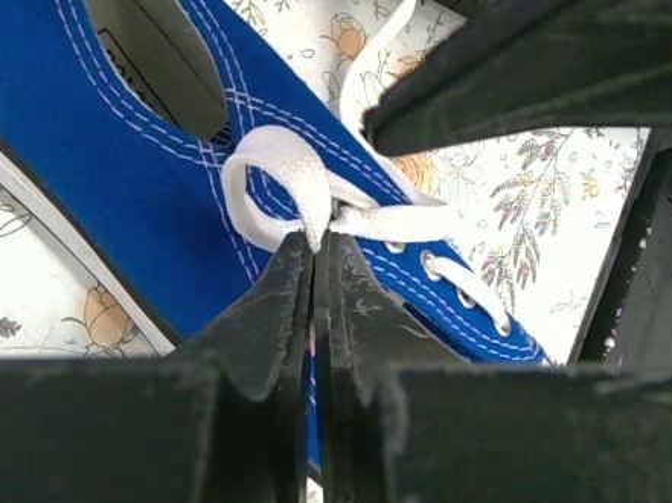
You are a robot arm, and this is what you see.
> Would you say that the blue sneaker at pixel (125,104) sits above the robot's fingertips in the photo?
yes
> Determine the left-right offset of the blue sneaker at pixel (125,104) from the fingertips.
left by 4.5 cm
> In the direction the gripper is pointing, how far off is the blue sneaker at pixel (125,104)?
2.6 cm
